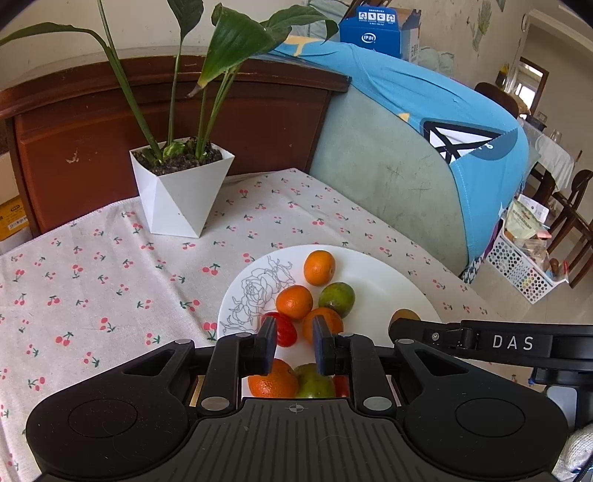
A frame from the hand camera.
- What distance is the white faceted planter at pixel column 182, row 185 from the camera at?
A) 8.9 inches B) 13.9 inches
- A) 8.9 inches
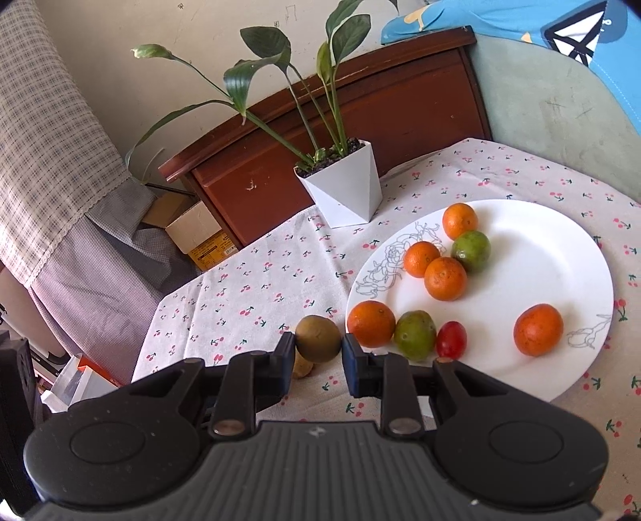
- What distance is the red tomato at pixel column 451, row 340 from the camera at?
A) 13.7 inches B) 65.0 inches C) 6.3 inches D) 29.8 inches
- C) 6.3 inches
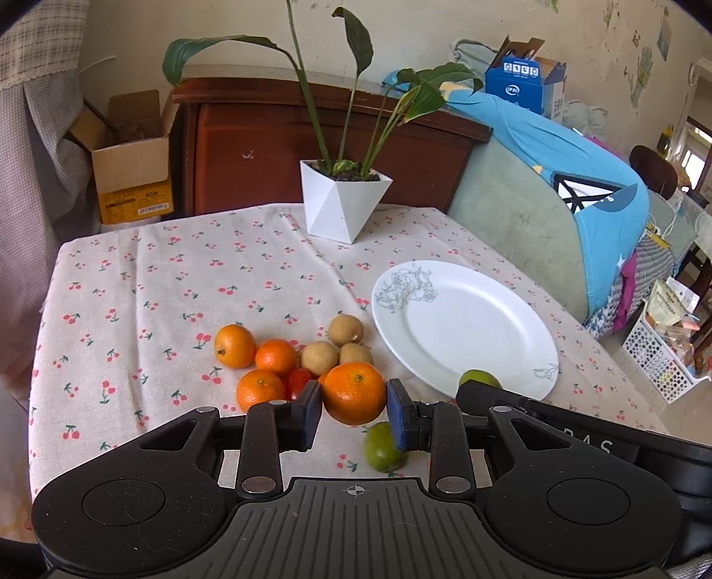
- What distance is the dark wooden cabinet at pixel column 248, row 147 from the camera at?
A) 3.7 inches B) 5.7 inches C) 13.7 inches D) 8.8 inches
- C) 13.7 inches
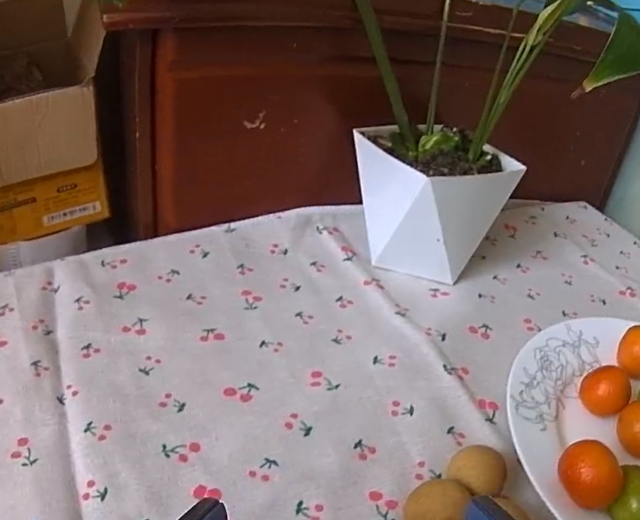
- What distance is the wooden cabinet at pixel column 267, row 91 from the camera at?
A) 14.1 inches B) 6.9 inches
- A) 14.1 inches
